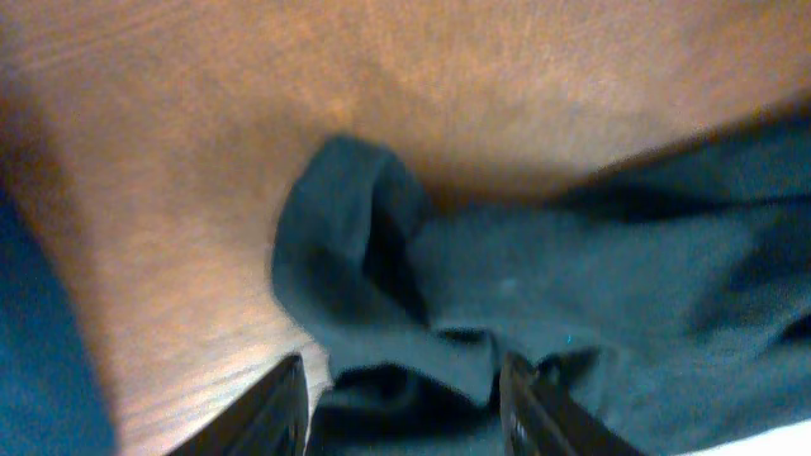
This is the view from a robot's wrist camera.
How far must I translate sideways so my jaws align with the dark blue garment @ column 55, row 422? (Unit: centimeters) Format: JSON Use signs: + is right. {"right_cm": -14.0}
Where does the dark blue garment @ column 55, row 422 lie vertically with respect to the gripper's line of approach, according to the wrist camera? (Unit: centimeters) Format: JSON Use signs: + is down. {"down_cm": 7.0}
